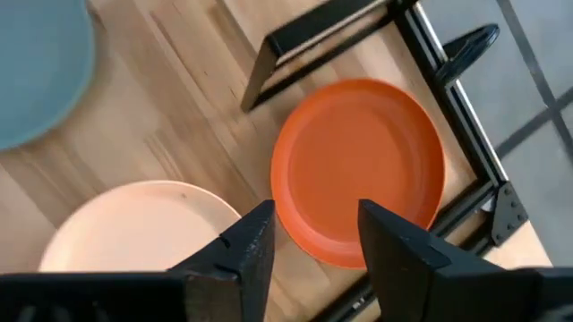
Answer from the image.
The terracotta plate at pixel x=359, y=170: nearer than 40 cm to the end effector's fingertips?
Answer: Yes
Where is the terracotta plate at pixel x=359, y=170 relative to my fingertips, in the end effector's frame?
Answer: 6.4 cm right, 6.8 cm down, 20.5 cm forward
